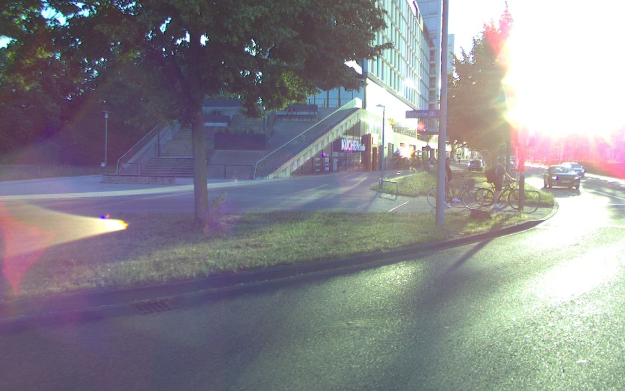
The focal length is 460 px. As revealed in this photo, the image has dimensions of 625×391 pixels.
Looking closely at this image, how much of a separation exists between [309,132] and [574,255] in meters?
31.4

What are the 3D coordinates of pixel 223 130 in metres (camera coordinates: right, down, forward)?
(-6.84, -4.78, 34.86)

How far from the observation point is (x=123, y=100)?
166ft

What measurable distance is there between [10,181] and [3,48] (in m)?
16.2

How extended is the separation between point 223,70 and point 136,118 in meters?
2.26

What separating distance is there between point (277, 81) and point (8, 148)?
35.4 metres

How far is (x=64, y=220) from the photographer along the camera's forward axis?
10902mm

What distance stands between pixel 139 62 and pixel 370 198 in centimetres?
1066

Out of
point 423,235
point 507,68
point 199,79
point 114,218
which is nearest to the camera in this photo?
point 423,235

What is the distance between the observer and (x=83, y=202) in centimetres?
1436

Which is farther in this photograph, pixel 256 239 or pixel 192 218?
pixel 192 218

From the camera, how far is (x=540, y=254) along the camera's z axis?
8452 mm

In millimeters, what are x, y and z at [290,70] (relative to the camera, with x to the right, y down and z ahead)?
(-656, -3521, 13352)

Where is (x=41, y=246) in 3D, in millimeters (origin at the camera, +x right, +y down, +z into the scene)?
(-4807, 878, 7778)

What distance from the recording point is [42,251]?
7273 millimetres

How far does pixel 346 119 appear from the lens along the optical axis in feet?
143

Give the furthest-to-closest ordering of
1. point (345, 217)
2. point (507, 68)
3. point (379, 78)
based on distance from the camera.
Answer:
1. point (379, 78)
2. point (507, 68)
3. point (345, 217)

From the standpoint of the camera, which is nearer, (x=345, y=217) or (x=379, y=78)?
(x=345, y=217)

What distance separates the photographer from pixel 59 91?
48949 mm

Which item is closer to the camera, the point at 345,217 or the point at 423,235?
the point at 423,235

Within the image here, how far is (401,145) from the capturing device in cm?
7132

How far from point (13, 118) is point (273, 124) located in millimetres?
22479

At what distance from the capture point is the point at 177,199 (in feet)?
53.4
